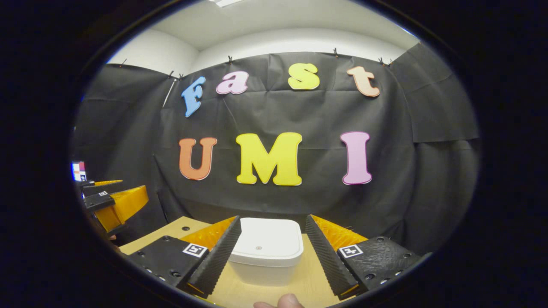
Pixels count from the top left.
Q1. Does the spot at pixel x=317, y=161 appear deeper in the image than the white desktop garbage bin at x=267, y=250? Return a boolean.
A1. True

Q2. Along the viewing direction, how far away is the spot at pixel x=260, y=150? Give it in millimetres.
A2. Approx. 698 millimetres.

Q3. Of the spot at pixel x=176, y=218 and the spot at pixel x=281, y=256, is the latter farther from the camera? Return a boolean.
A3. False

